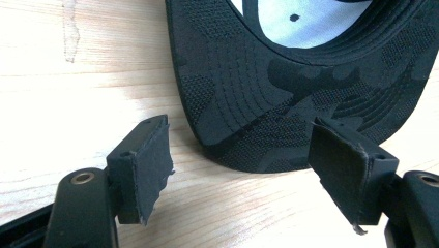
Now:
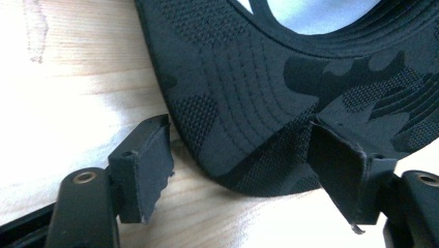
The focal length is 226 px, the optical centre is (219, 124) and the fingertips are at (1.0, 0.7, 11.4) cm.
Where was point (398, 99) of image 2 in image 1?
[354, 105]
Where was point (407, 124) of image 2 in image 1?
[362, 126]
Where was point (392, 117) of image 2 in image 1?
[350, 119]
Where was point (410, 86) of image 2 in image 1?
[364, 95]
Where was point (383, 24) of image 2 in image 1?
[345, 46]
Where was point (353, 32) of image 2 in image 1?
[324, 49]
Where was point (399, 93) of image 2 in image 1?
[355, 100]
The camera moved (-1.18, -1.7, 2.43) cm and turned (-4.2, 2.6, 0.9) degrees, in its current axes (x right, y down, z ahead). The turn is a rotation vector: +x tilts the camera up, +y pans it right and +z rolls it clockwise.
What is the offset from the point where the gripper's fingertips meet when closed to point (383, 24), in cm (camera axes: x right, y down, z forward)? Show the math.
Same point in image 1: (345, 46)
Lens distortion: small
Corrected for the turn = (345, 46) rotated by (4.2, -2.6, -0.9) degrees = (334, 27)
Disparity in x = 334 − 383 = -49 px
Pixels from centre = 334 − 219 = 115 px
Depth = (focal length × move right − pixels from centre × move ahead) / disparity = (226 × (-1.18) − 115 × 2.43) / (-49) = (-266.68 − 279.45) / (-49) = -546.13 / (-49) = 11.1 cm
Right of the camera ≈ 8.2 cm
Down from the camera ≈ -5.0 cm
Offset = (right, down, depth) − fingertips = (8.2, -5.0, 11.1) − (1.0, 0.7, 11.4) = (7.2, -5.7, -0.3) cm
If I closed now, would that point be between the fingertips? no
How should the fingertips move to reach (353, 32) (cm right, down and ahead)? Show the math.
Same point in image 1: (324, 49)
Lens distortion: small
Corrected for the turn = (324, 49) rotated by (4.2, -2.6, -0.9) degrees = (313, 30)
Disparity in x = 313 − 353 = -40 px
Pixels from centre = 313 − 219 = 94 px
Depth = (focal length × move right − pixels from centre × move ahead) / disparity = (226 × (-1.18) − 94 × 2.43) / (-40) = (-266.68 − 228.42) / (-40) = -495.1 / (-40) = 12.4 cm
Right of the camera = (x − centre x) × depth / focal length = (353 − 219) × 12.4 / 226 = 7.4 cm
Down from the camera = (y − centre y) × depth / focal length = (32 − 124) × 12.4 / 226 = -5.0 cm
Offset = (right, down, depth) − fingertips = (7.4, -5.0, 12.4) − (1.0, 0.7, 11.4) = (6.4, -5.7, 1.0) cm
If I closed now, would that point be between the fingertips? no
